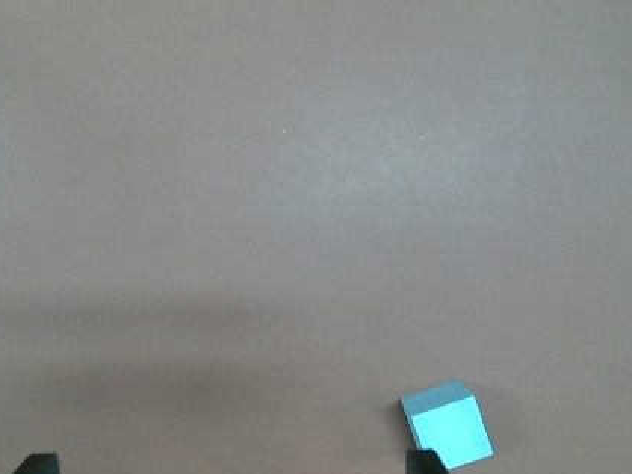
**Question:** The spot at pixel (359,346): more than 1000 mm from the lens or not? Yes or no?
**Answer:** no

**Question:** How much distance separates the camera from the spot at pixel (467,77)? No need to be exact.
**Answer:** roughly 590 mm

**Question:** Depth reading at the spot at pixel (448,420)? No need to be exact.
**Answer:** roughly 543 mm

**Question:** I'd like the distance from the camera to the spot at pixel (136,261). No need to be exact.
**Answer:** roughly 583 mm

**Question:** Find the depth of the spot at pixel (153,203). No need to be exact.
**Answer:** roughly 582 mm

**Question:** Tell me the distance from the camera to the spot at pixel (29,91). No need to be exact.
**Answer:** roughly 574 mm

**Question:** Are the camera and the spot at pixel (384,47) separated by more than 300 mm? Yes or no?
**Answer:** yes

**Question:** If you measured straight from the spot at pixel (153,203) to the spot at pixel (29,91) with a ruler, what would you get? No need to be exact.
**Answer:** roughly 170 mm

